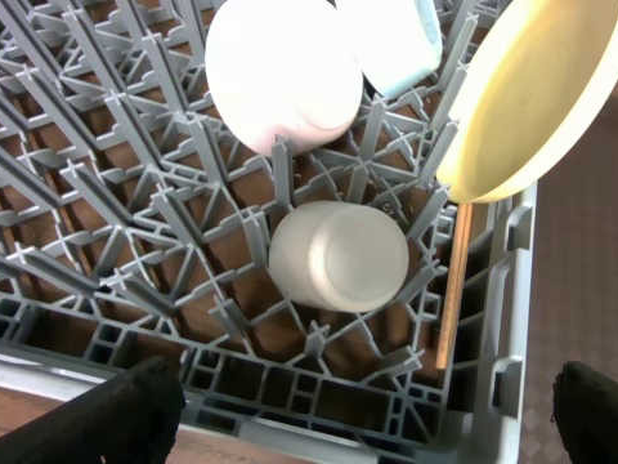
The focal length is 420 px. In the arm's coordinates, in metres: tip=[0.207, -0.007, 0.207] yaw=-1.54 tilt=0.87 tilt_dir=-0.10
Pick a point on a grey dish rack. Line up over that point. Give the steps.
Grey dish rack: pixel (343, 391)
Going straight down, the gripper lands at: (316, 401)
Offset right in the image ≈ 0.018 m
Offset up in the image ≈ 0.006 m
Image right, in the arm's axes = (cos(yaw), sin(yaw)) = (cos(-1.54), sin(-1.54)) = (0.031, -1.000)
Image up, in the arm's axes = (-sin(yaw), cos(yaw)) = (1.000, 0.031)
Move = offset right × image right + offset up × image up = 0.018 × (0.031, -1.000) + 0.006 × (1.000, 0.031) = (0.007, -0.018) m
Goal = tip + move = (0.207, -0.007) + (0.007, -0.018) = (0.214, -0.025) m
Length of the move = √(0.007² + (-0.018)²) = 0.019 m
Lined up before the move (within 0.02 m)? 0.019 < 0.02, so yes
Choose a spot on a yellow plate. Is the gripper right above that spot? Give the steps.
Yellow plate: pixel (551, 53)
Going straight down, the gripper lands at: (316, 401)
Offset right in the image ≈ 0.146 m
Offset up in the image ≈ 0.224 m
Image right, in the arm's axes = (cos(yaw), sin(yaw)) = (cos(-1.54), sin(-1.54)) = (0.031, -1.000)
Image up, in the arm's axes = (-sin(yaw), cos(yaw)) = (1.000, 0.031)
Move = offset right × image right + offset up × image up = 0.146 × (0.031, -1.000) + 0.224 × (1.000, 0.031) = (0.229, -0.139) m
Goal = tip + move = (0.207, -0.007) + (0.229, -0.139) = (0.436, -0.146) m
Length of the move = √(0.229² + (-0.139)²) = 0.268 m
Lined up (within 0.02 m)? 0.268 ≥ 0.02, so no
